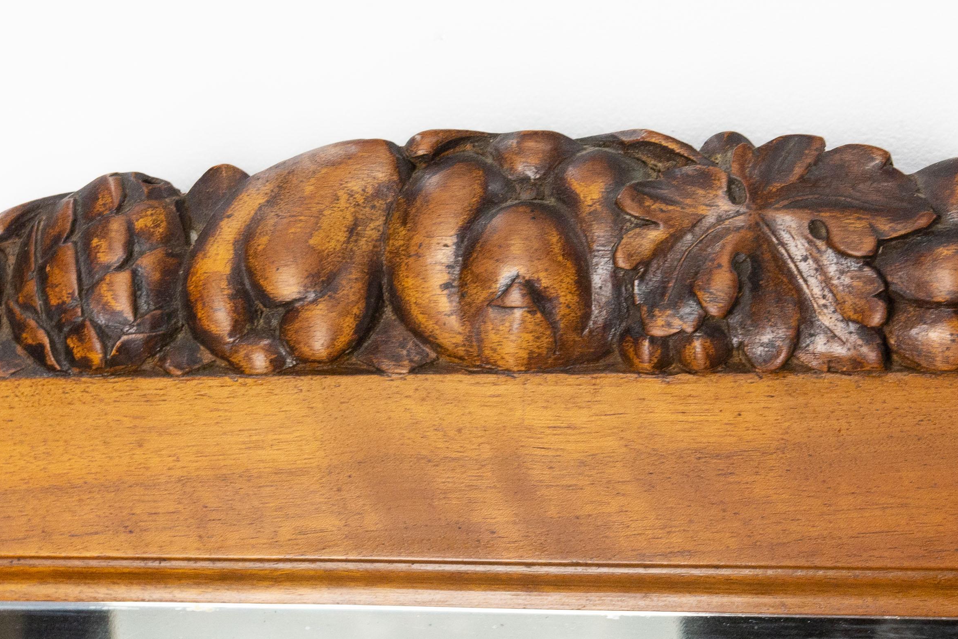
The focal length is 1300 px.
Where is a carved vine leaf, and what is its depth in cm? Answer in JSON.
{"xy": [774, 249], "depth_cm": 29.2}
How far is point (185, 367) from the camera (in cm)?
32.1
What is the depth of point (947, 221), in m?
0.29
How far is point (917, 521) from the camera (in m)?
0.29
